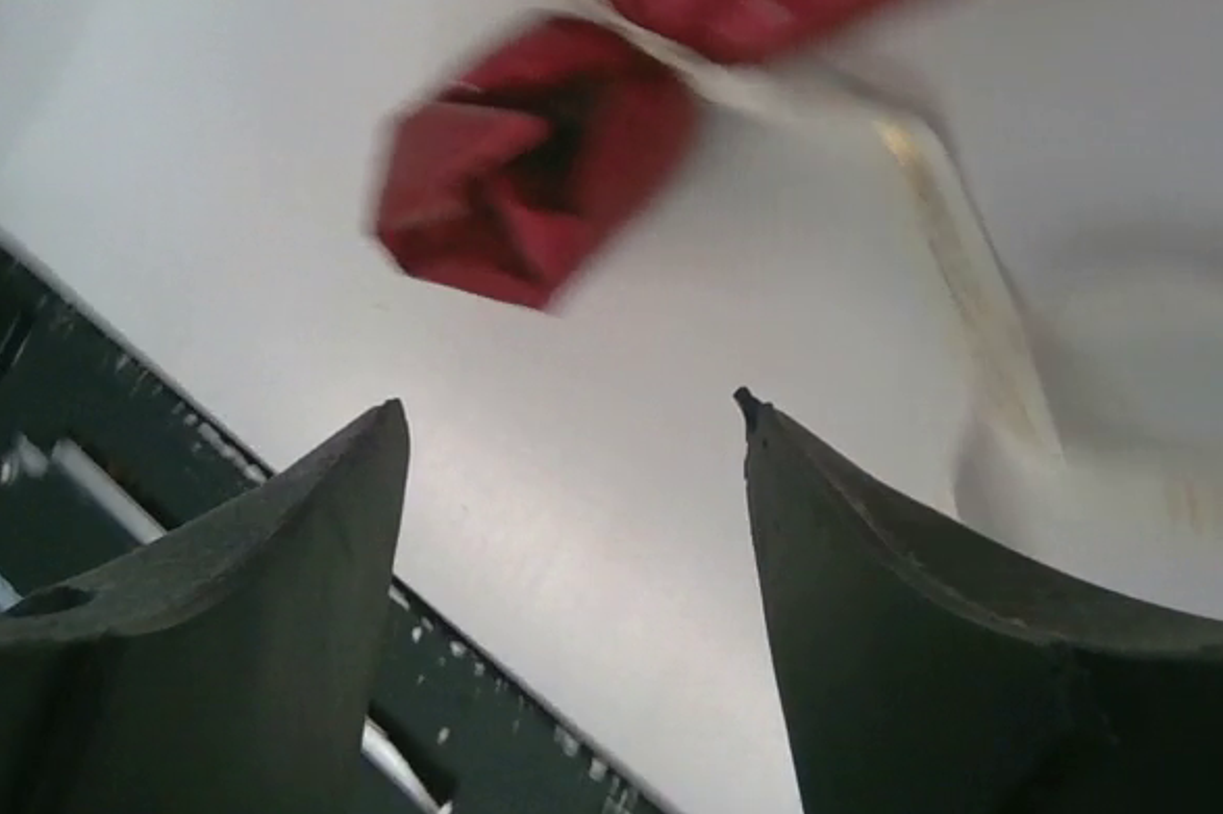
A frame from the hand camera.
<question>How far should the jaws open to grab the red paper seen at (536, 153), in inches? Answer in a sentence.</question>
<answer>The true width of the red paper seen at (536, 153) is 2.7in.</answer>
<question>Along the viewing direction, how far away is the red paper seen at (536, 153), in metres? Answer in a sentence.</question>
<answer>Relative to the camera, the red paper seen at (536, 153) sits at a depth of 0.258m.</answer>
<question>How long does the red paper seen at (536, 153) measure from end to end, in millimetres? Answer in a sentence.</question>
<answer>Judging from the image, the red paper seen at (536, 153) is about 102mm long.</answer>
